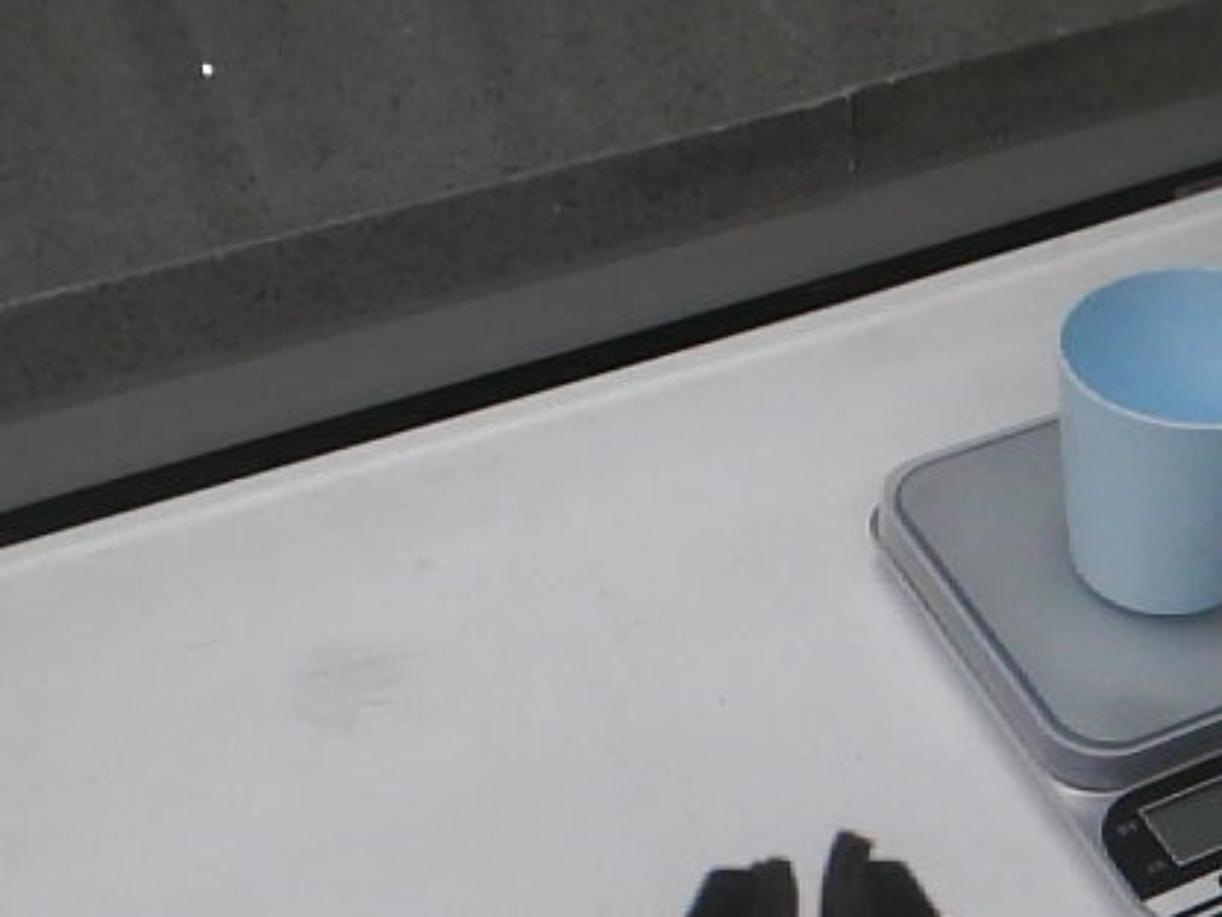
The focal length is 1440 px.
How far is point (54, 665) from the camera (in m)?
0.510
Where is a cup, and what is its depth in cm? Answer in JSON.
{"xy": [1194, 368], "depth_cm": 43.6}
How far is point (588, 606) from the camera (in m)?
0.514
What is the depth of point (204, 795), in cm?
46.4
